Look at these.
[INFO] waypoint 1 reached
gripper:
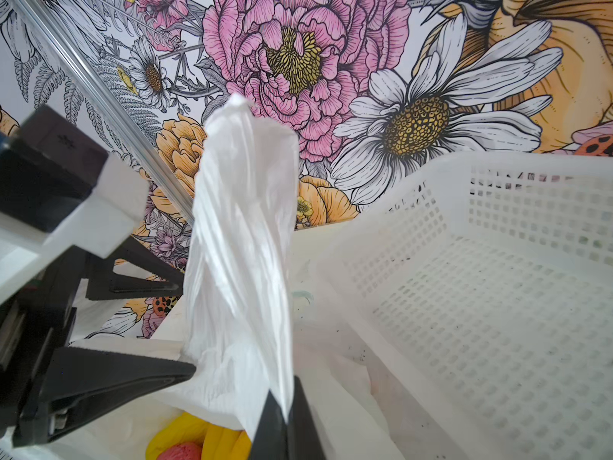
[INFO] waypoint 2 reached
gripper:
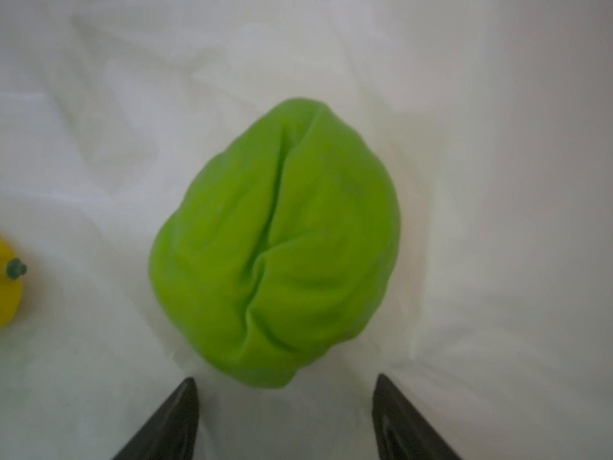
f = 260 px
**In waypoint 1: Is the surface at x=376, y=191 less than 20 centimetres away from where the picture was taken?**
no

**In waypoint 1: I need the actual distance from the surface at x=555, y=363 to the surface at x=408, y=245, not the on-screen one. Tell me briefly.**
Approximately 18.7 centimetres.

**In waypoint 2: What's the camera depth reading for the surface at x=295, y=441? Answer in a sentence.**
I'd estimate 9.6 centimetres.

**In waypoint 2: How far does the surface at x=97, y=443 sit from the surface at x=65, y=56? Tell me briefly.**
About 19.4 centimetres apart.

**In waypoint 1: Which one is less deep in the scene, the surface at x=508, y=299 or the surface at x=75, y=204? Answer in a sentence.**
I'd say the surface at x=75, y=204.

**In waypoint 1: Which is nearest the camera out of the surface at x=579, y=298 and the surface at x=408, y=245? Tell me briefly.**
Should be the surface at x=579, y=298.

